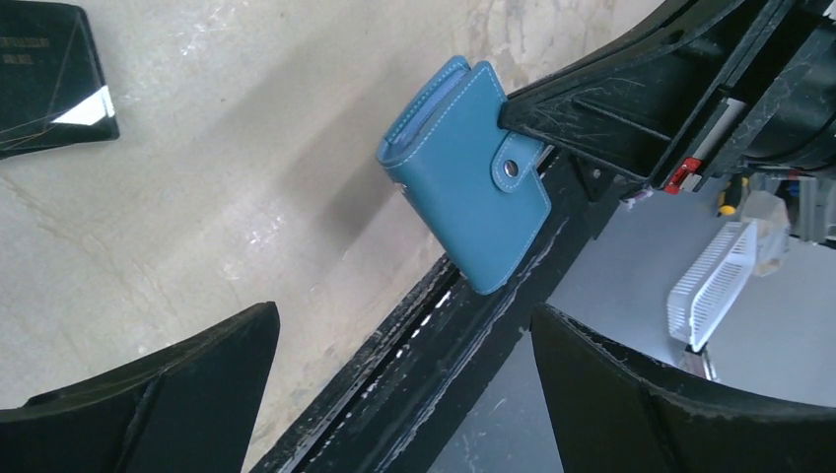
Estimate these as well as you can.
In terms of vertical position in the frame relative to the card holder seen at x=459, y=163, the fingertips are further down.
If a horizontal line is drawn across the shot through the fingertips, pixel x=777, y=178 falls above it.
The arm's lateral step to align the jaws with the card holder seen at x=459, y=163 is 2.5 centimetres to the right.
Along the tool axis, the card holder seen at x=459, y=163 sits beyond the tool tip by 8.0 centimetres.
